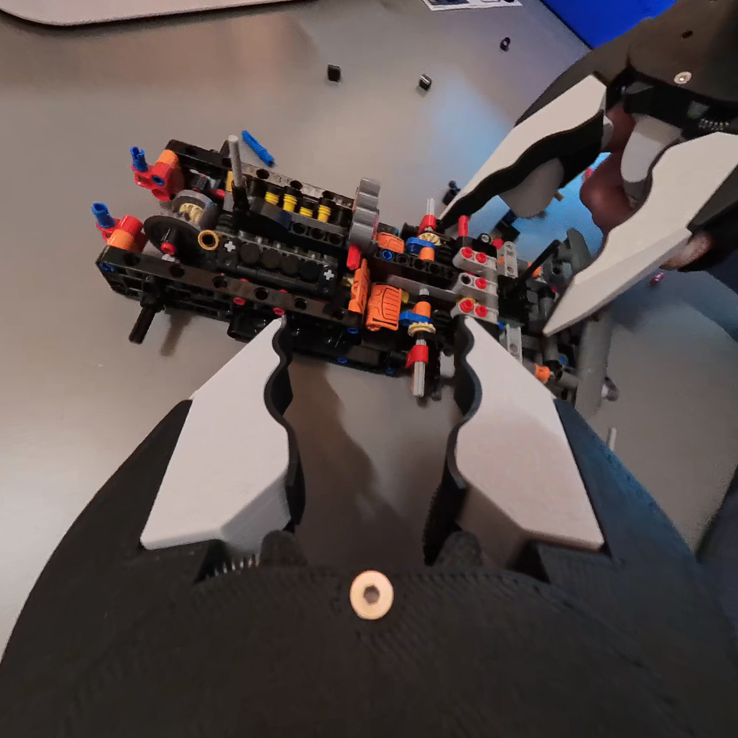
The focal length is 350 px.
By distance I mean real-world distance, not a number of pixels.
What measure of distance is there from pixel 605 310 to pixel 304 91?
23.5cm

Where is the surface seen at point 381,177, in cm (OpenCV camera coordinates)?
(0.8, -12.5, 22.0)

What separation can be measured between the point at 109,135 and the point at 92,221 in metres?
0.054

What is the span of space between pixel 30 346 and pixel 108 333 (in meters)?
0.025

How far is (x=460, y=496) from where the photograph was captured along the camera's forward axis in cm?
7.1

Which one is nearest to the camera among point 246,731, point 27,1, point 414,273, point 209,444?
point 246,731

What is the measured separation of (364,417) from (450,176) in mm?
187

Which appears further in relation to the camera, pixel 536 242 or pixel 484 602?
pixel 536 242

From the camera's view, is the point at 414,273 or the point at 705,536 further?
the point at 705,536

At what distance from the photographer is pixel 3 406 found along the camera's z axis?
0.419 ft

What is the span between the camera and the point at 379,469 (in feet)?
0.524

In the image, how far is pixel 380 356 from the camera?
0.539 ft

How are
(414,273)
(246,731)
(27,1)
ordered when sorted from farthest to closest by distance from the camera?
1. (27,1)
2. (414,273)
3. (246,731)

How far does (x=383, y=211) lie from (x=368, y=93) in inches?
4.29

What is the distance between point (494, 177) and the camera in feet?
0.598

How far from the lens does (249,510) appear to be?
0.216ft

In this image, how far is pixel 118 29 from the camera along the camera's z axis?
0.648ft

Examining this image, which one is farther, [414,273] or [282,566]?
[414,273]

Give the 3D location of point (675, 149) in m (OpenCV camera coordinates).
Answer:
(0.129, -0.093, 0.140)

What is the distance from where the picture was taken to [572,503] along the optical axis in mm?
66

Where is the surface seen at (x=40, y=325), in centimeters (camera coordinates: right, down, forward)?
(-13.0, -1.8, 13.9)

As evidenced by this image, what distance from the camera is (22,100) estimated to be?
0.166 metres

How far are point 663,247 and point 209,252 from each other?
0.608 ft
